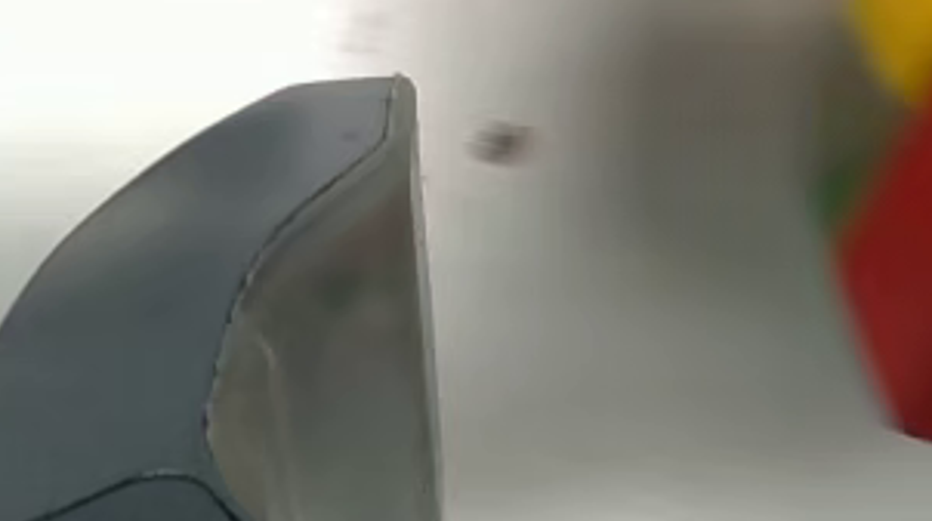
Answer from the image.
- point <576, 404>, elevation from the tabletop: 0.0 cm
